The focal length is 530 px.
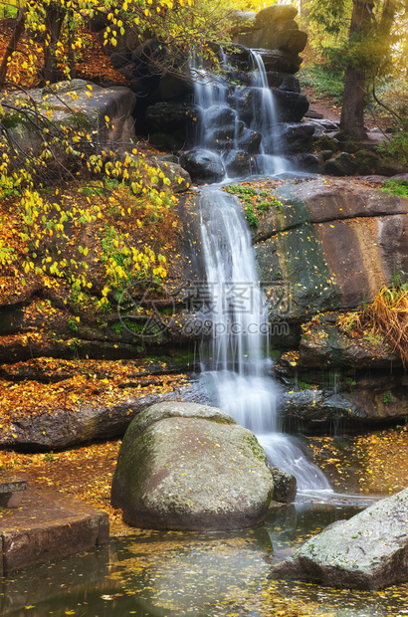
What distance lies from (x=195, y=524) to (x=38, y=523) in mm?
1607

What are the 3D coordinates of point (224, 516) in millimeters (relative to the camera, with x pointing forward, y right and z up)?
(5359, 208, -2128)

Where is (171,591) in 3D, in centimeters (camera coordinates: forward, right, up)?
(386, -24, -208)

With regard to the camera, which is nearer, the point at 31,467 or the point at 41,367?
the point at 31,467

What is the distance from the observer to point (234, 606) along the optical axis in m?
3.59

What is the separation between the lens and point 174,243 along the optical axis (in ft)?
34.4

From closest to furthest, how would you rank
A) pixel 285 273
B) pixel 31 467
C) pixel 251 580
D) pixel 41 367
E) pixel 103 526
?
1. pixel 251 580
2. pixel 103 526
3. pixel 31 467
4. pixel 41 367
5. pixel 285 273

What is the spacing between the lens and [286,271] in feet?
34.5

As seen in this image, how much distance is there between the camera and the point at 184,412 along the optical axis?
6637mm

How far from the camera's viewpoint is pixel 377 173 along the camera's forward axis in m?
15.9

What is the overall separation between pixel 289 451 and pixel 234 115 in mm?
11040

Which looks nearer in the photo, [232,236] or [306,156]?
[232,236]

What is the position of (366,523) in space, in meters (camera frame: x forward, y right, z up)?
(4.21, 1.30, -1.73)

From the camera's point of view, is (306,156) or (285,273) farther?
(306,156)

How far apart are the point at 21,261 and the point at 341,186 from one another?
23.0ft

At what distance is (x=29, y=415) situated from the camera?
7.92m

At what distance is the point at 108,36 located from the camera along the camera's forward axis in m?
15.9

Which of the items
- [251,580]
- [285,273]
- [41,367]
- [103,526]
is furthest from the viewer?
[285,273]

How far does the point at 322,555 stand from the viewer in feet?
13.0

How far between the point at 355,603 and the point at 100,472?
429cm

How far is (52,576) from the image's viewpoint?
13.4ft

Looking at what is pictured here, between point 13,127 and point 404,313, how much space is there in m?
8.23

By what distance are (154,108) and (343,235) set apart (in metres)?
7.45
